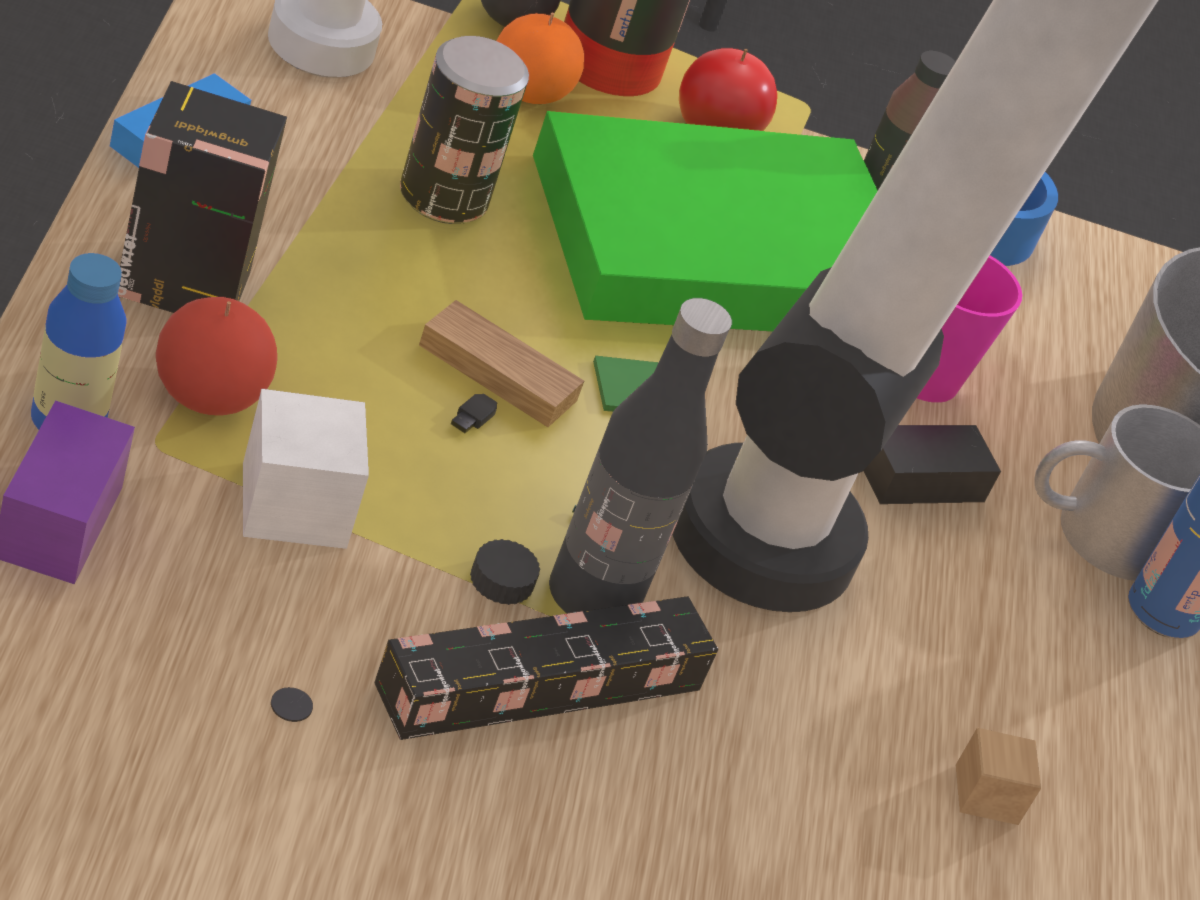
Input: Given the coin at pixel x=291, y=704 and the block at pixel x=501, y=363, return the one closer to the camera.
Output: coin
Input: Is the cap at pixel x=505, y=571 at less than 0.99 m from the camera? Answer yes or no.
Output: no
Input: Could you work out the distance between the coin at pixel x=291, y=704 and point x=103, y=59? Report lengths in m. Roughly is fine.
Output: 1.9
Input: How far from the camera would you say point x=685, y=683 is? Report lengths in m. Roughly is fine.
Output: 1.5
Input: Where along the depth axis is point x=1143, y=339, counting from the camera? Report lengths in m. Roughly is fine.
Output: 1.8
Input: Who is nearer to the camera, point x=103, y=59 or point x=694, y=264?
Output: point x=694, y=264
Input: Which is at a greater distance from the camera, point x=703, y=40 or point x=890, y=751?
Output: point x=703, y=40
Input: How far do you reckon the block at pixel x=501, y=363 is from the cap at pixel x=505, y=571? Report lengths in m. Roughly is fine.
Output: 0.2
